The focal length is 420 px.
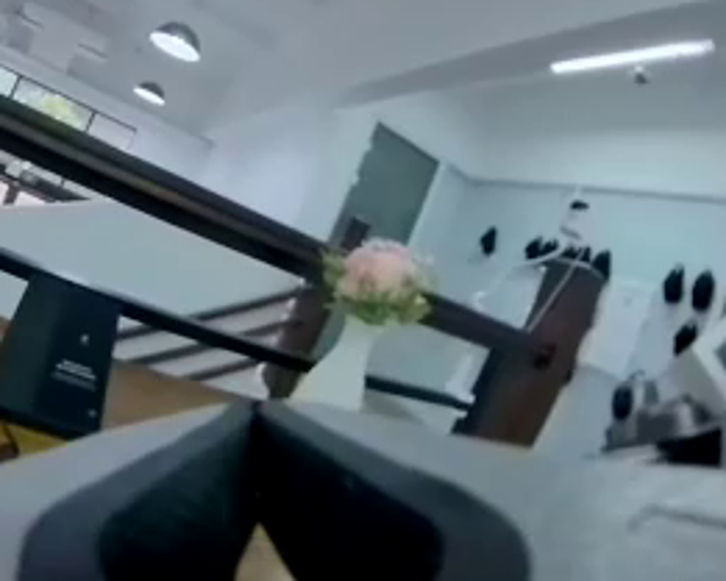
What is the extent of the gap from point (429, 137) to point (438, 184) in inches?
22.68

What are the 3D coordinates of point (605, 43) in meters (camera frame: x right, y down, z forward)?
(1.204, -1.070, 1.747)

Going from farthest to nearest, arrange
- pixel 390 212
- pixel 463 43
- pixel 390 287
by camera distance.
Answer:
pixel 390 212 > pixel 463 43 > pixel 390 287

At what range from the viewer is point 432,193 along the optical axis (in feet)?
15.743

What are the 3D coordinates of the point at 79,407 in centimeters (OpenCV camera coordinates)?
(-28.6, 13.7, 37.8)

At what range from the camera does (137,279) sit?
2.142 meters

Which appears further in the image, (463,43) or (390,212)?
(390,212)

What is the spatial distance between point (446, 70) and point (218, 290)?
2016 mm

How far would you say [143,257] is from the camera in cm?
213.7

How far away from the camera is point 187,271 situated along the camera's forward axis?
2331 millimetres

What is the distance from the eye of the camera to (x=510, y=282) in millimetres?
4337

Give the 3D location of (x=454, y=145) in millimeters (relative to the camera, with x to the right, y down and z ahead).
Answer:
(1074, -1569, 4650)

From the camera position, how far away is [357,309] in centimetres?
67.6

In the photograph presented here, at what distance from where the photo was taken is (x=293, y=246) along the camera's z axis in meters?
0.812

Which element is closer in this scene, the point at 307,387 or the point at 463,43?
the point at 307,387

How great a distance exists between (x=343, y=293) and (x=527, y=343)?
0.868 meters

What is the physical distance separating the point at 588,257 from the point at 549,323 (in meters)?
2.691

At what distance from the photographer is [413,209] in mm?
4730

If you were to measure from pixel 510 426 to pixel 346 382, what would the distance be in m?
0.971

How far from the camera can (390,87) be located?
3.051 m

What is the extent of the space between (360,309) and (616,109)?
409.4 cm

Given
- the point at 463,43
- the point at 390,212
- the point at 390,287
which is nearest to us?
the point at 390,287
